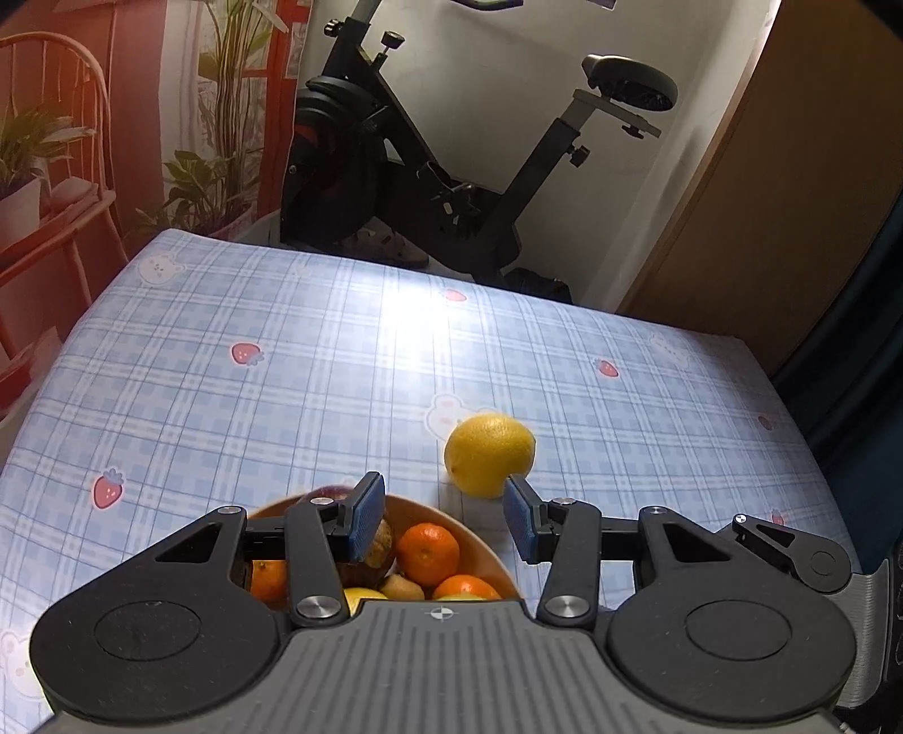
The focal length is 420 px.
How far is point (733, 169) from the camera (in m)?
0.434
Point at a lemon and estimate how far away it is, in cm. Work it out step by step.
Location: (490, 447)
Edges: (453, 481), (522, 424)
Size in pixels = sqrt((522 - 453)**2 + (481 - 424)**2) = 89 px
Real size ~ 5.8 cm
Depth = focal length * real size / size in pixels = 420 * 5.8 / 89 = 27.4 cm
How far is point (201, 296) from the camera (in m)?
0.352
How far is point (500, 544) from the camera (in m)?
0.269
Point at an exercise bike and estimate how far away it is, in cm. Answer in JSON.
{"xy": [343, 179], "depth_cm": 102.6}
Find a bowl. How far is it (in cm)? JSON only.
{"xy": [478, 559], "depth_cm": 23.4}
